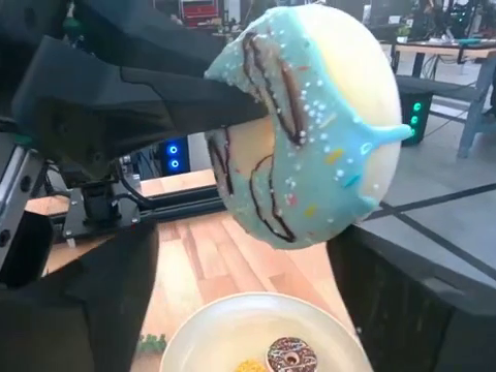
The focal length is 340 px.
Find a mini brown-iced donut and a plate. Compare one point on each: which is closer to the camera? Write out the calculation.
Mini brown-iced donut: at (289, 354), depth ~ 32.8 cm
Plate: at (224, 331), depth ~ 37.0 cm
Comparison: 32.8 < 37.0
Closer to the camera: mini brown-iced donut
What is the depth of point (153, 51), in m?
0.126
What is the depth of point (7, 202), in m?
0.120
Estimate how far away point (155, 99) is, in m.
0.114
